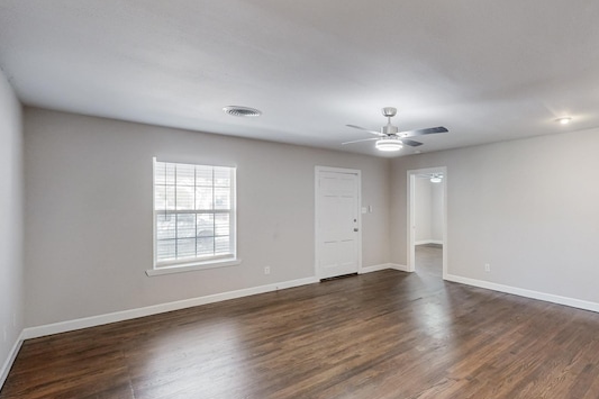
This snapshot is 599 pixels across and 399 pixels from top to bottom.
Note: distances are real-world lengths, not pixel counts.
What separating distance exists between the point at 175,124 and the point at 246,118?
1.01 meters

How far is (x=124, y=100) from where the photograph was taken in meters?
3.30

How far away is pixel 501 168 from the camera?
508cm

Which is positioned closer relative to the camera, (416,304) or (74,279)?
(74,279)

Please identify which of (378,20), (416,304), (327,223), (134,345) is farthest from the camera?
(327,223)

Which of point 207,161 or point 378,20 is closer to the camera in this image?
point 378,20

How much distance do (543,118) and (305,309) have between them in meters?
3.79

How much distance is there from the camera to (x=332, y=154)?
608 cm

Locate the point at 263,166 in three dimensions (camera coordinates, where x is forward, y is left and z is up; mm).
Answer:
(5207, 571, 527)

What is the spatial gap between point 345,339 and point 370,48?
278cm

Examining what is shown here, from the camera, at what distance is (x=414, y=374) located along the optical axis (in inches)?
103

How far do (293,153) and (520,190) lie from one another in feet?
12.1

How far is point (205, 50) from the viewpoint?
2.22 m

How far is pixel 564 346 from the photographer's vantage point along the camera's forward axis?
3112mm

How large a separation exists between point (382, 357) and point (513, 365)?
1.14 m

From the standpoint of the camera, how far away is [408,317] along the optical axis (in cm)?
396

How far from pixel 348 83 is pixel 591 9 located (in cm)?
156

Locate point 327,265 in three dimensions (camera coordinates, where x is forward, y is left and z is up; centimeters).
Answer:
(600, -54, -125)

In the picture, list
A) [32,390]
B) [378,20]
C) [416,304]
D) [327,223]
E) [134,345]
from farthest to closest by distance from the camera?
1. [327,223]
2. [416,304]
3. [134,345]
4. [32,390]
5. [378,20]

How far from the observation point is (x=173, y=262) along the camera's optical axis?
4.47 m

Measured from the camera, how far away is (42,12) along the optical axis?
1.83m

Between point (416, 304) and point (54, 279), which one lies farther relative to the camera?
point (416, 304)

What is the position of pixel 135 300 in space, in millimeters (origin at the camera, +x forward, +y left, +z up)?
(4125, 2068, -1281)
